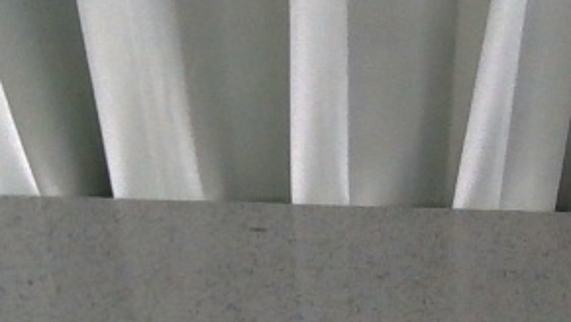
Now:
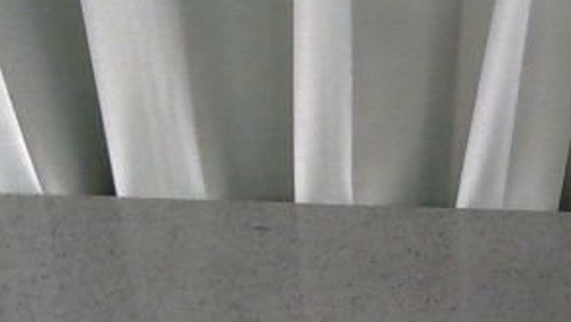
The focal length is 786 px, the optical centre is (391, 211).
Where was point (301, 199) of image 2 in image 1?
[297, 200]
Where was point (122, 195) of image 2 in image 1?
[119, 196]
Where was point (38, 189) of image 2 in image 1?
[35, 191]
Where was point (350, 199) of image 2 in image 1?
[346, 200]
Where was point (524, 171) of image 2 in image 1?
[521, 172]
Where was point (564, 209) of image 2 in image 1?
[560, 209]
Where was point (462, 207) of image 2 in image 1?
[458, 207]
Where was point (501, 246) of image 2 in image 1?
[497, 246]
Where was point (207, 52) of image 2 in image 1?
[203, 53]
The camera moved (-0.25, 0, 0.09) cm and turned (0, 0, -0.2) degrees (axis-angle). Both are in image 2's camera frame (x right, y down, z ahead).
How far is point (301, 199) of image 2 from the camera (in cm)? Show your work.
Match in image 1: (297, 200)
Lens distortion: small
Corrected for the turn = (297, 200) rotated by (0, 0, 0.2) degrees = (297, 200)
Disparity in x = 297 − 301 = -4 px, too small to triangulate
Depth ≈ 66.4 cm
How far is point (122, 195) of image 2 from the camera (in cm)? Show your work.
Match in image 1: (119, 196)
Lens distortion: small
Corrected for the turn = (119, 196) rotated by (0, 0, 0.2) degrees = (119, 195)
Disparity in x = 119 − 122 = -3 px, too small to triangulate
Depth ≈ 66.9 cm
